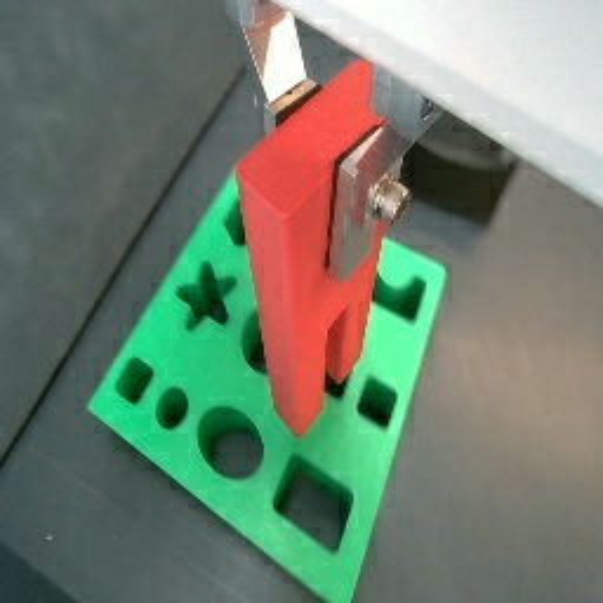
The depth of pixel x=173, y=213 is 17.3 in.
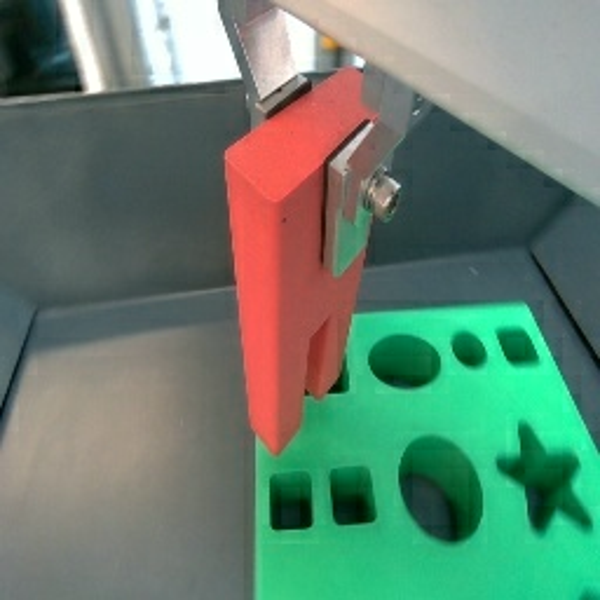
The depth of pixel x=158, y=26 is 14.3 in.
